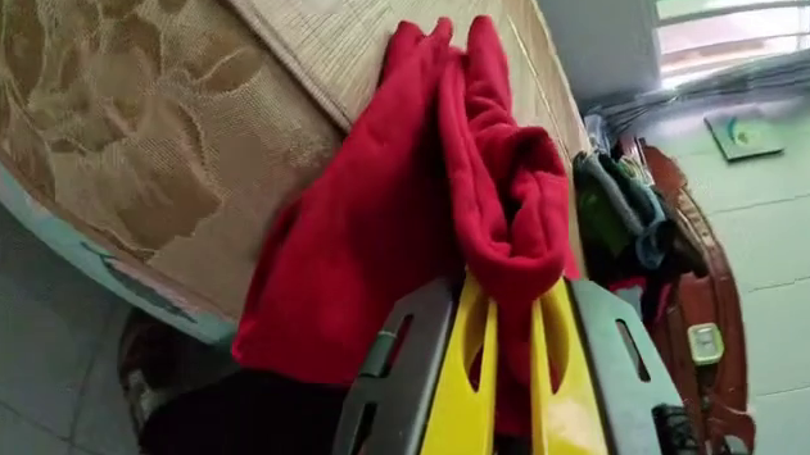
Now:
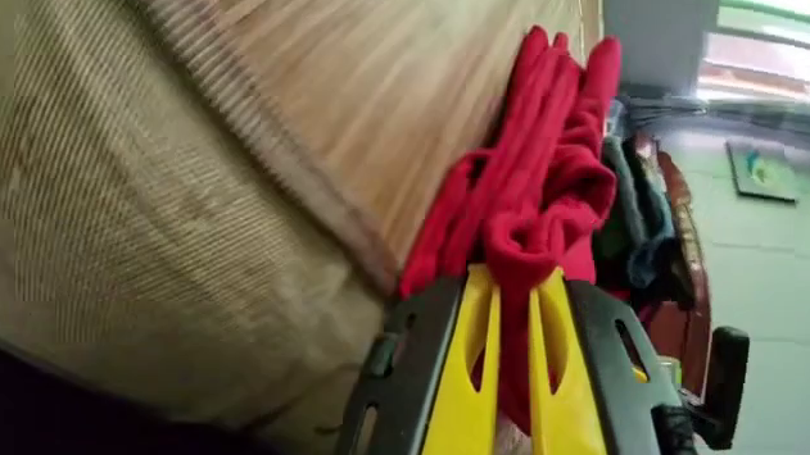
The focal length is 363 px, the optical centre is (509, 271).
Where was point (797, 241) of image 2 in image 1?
[795, 186]
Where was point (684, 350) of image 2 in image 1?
[719, 313]
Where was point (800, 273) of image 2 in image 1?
[806, 214]
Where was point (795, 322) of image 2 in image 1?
out of view
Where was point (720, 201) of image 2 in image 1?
[714, 174]
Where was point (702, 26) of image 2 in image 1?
[647, 23]
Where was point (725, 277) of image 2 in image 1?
[738, 239]
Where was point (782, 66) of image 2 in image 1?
[735, 32]
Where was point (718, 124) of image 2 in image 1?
[691, 106]
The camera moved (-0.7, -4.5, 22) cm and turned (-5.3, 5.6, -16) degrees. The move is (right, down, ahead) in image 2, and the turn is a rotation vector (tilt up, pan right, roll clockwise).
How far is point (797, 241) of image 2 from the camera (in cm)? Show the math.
Same point in image 1: (795, 186)
Lens distortion: too large to triangulate
Estimated depth ≈ 193.1 cm
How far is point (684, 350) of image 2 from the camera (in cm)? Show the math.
Same point in image 1: (719, 313)
Lens distortion: too large to triangulate
Estimated depth ≈ 167.3 cm
